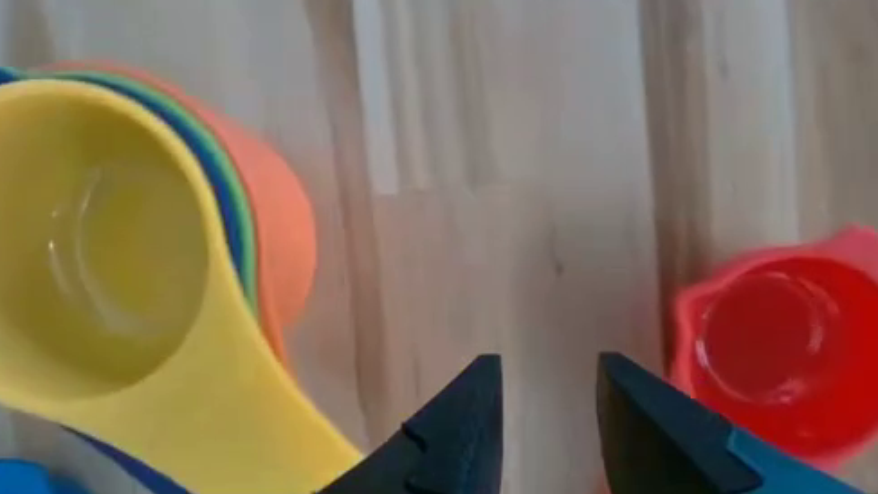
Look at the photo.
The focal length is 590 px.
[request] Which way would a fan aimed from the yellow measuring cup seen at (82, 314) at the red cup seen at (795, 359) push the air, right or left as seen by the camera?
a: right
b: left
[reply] a
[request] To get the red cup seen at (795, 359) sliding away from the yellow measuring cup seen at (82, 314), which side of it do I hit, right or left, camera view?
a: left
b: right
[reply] a
